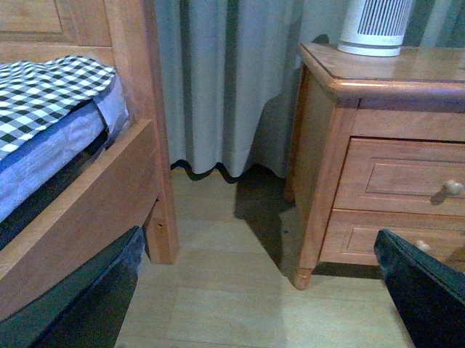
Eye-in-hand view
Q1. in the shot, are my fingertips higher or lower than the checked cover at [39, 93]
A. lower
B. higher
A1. A

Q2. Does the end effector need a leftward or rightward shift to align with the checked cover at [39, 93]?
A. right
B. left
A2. B

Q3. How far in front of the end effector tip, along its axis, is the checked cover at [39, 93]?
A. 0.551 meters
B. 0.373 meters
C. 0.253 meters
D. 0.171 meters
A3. C

